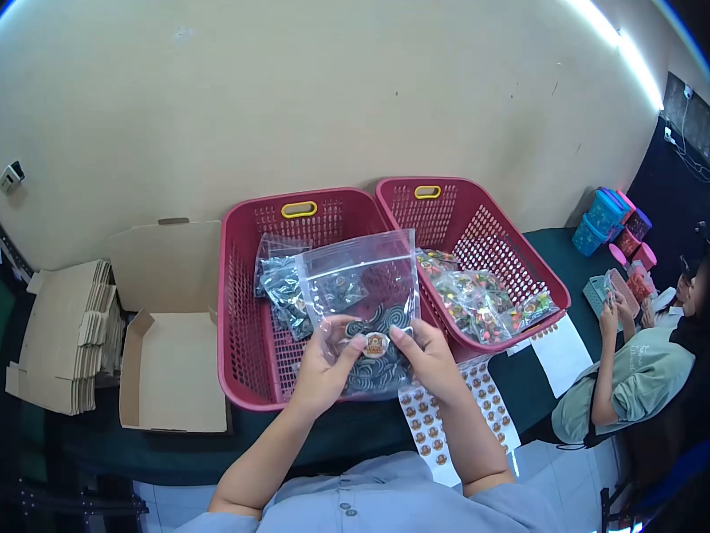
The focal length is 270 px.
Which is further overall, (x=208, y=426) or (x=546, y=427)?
(x=546, y=427)

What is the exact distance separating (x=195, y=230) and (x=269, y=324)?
0.37 metres

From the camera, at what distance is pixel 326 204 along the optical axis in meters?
0.79

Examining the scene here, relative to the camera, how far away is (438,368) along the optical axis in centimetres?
29.6

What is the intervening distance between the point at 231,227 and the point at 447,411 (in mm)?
645

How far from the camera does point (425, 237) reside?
99.7 centimetres

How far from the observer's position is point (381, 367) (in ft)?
1.08

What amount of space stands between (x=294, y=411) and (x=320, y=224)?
62.1 cm

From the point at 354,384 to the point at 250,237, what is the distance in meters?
0.57

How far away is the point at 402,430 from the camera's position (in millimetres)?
666

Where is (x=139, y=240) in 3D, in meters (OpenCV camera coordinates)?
(-0.650, -0.083, 0.631)

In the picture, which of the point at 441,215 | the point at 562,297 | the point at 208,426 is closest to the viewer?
the point at 208,426

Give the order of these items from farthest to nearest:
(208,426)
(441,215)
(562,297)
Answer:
(441,215) → (562,297) → (208,426)

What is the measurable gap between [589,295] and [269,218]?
1.49 m

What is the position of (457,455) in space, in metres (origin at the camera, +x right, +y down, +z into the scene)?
(0.165, 0.290, 0.327)

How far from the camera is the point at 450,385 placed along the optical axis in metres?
0.30

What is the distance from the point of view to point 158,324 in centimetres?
68.3

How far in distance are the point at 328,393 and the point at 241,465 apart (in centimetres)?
17.7

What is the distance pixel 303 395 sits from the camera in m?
0.29

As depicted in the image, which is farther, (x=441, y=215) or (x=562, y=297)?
(x=441, y=215)

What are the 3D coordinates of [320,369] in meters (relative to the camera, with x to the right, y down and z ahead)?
(-0.039, 0.119, 0.297)

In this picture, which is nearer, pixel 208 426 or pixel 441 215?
pixel 208 426

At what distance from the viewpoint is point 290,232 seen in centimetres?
81.3
